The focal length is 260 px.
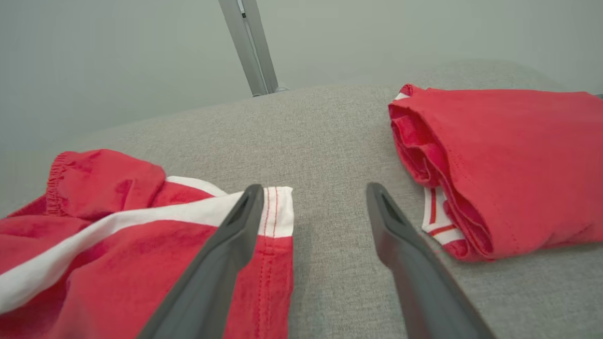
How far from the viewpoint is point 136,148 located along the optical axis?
31.9cm

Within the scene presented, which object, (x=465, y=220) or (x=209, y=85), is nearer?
(x=465, y=220)

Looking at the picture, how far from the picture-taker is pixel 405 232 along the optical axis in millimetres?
80

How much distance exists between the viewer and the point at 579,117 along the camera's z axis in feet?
0.61

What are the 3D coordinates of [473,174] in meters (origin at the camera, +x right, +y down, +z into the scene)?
(0.104, 0.003, 0.152)

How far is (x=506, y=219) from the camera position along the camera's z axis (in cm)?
12.8

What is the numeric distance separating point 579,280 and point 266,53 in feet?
2.10

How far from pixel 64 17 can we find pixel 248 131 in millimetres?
598

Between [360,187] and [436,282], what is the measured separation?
14.4 cm

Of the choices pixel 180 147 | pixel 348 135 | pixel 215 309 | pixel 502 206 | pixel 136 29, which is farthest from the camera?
pixel 136 29

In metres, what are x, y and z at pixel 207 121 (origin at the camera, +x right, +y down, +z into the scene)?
(-0.126, -0.064, 0.346)

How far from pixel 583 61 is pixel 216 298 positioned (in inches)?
39.43

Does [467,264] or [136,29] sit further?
[136,29]

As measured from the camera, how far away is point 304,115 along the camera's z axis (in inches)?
12.03

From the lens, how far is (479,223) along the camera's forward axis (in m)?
0.13

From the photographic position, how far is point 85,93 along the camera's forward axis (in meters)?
0.66

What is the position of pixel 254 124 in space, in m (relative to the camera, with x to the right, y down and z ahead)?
(-0.057, -0.054, 0.311)

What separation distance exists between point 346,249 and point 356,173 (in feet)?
0.23

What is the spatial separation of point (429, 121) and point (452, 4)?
54.9cm

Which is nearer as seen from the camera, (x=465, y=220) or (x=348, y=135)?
(x=465, y=220)

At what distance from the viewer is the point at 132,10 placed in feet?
1.77

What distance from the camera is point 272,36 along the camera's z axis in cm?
59.3

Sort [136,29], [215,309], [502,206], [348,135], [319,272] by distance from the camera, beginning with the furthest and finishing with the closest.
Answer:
[136,29] → [348,135] → [319,272] → [502,206] → [215,309]
